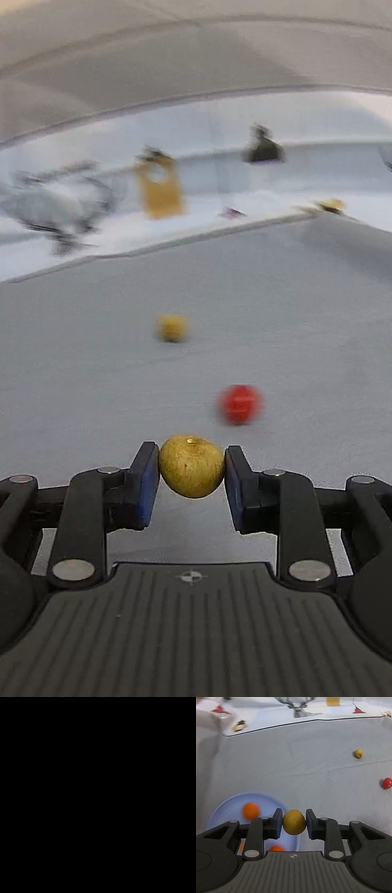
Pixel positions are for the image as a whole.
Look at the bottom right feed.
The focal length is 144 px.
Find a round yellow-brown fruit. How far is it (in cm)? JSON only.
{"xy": [294, 822], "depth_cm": 12.4}
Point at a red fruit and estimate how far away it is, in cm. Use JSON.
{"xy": [387, 783], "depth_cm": 33.5}
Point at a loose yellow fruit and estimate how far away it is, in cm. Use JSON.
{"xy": [358, 753], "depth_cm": 39.3}
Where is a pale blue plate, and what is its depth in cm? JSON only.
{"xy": [229, 804], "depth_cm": 29.7}
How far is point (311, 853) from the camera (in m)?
0.061
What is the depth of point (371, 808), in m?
0.315
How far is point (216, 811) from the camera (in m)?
0.279
